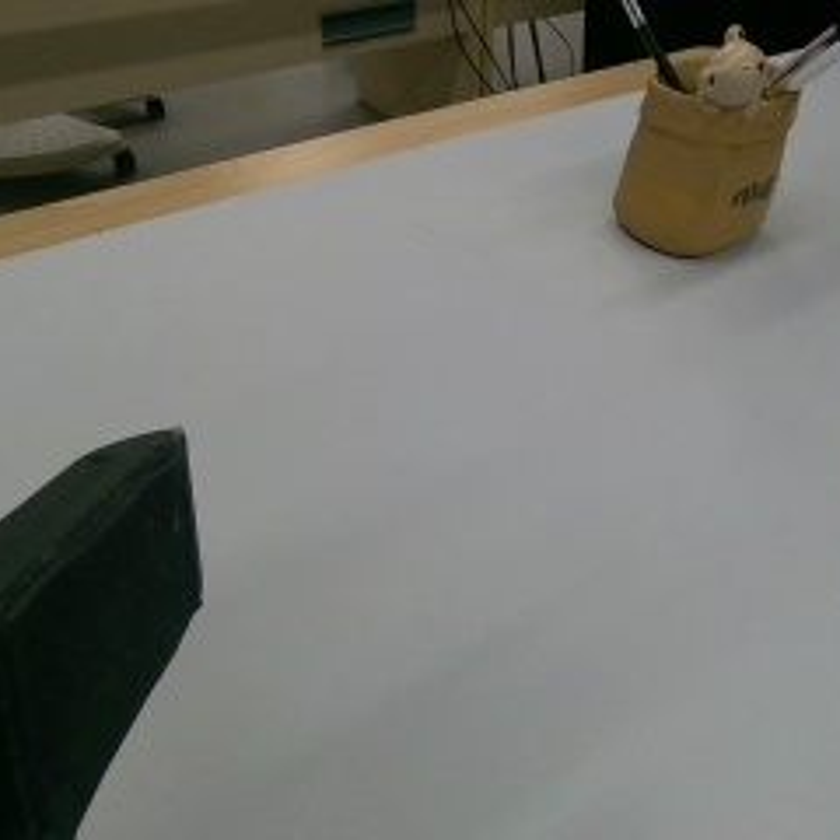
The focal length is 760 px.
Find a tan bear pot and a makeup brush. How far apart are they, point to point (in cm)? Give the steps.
Tan bear pot: pixel (698, 183), depth ≈ 36.7 cm
Makeup brush: pixel (652, 40), depth ≈ 37.4 cm
Difference in the image plane ≈ 7.6 cm
Depth difference = 37.4 - 36.7 = 0.7 cm
Total distance = √(difference in the image plane² + depth difference²) = √(7.6² + 0.7²) = 7.6 cm
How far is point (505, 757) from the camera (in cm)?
20.3
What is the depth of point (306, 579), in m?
0.245
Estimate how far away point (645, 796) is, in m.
0.195
